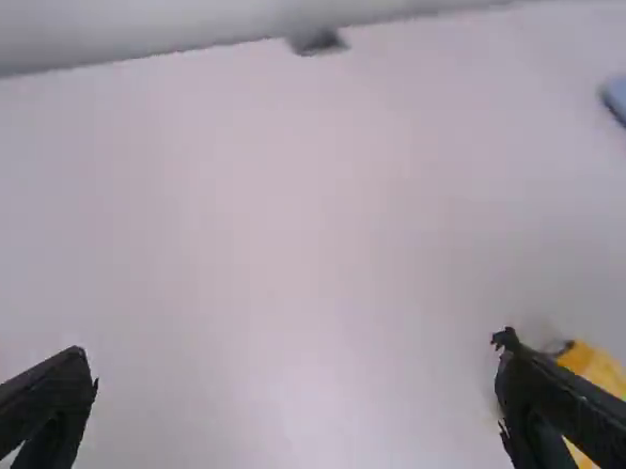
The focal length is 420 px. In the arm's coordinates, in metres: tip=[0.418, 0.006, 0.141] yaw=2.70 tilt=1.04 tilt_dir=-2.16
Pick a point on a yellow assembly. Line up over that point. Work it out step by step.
Yellow assembly: at (603, 369)
Where the gripper would land: (224, 435)
Offset right in the picture ~ 0.255 m
Offset up in the picture ~ 0.041 m
Picture right, in the arm's axes = (cos(yaw), sin(yaw)) = (cos(2.70), sin(2.70)) = (-0.904, 0.427)
Picture up, in the arm's axes = (-sin(yaw), cos(yaw)) = (-0.427, -0.904)
Move = offset right * picture right + offset up * picture up = 0.255 * (-0.904, 0.427) + 0.041 * (-0.427, -0.904) = (-0.248, 0.072) m
Goal = tip + move = (0.418, 0.006) + (-0.248, 0.072) = (0.170, 0.078) m
Distance to move = sqrt((-0.248)**2 + 0.072**2) = 0.258 m
Lined up already (within 0.02 m)? 0.258 >= 0.02, so no
